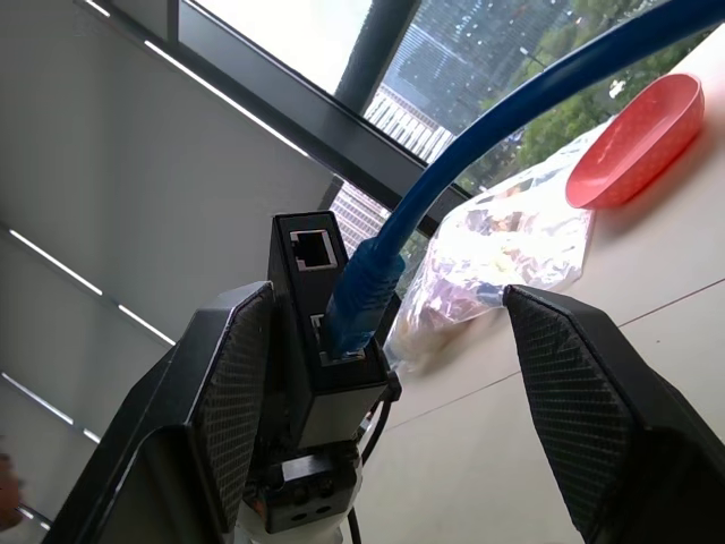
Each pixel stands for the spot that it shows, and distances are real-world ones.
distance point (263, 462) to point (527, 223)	0.466 metres
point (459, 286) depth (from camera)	0.569 metres
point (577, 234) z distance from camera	0.461 metres
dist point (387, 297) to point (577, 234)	0.437 metres
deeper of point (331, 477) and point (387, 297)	point (331, 477)
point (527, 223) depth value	0.539 metres
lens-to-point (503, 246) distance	0.545 metres
